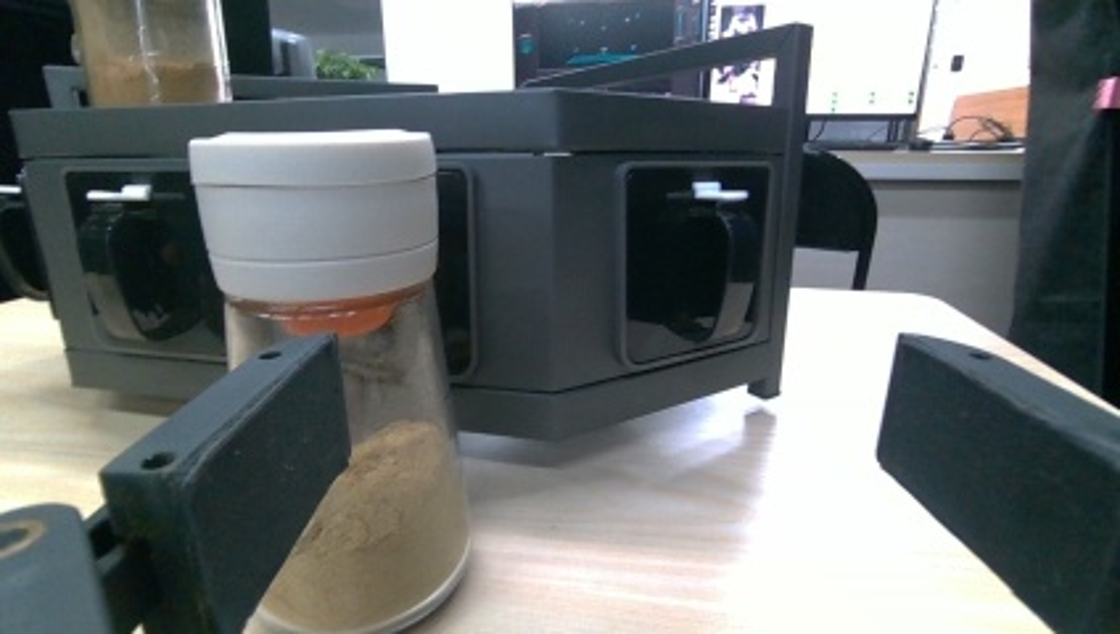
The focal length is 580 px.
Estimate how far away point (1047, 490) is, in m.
0.07
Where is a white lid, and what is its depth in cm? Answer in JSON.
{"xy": [320, 223], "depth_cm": 12.8}
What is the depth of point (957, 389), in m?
0.08
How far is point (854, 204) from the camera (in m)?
0.96
